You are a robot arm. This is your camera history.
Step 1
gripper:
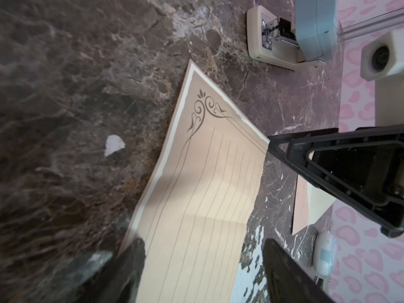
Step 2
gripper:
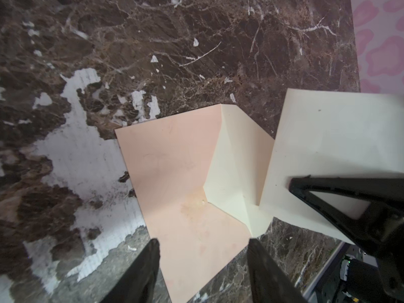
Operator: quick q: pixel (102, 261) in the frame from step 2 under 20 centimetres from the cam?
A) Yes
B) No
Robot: A
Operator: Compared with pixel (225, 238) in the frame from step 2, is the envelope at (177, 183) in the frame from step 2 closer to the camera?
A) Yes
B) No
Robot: A
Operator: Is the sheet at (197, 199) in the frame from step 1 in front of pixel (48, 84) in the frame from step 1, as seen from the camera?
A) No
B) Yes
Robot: A
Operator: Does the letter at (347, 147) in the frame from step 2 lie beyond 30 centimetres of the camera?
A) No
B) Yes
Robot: A
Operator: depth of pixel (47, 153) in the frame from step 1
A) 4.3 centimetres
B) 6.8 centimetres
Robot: B
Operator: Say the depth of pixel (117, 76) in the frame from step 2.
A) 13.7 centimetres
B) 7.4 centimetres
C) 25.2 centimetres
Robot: A
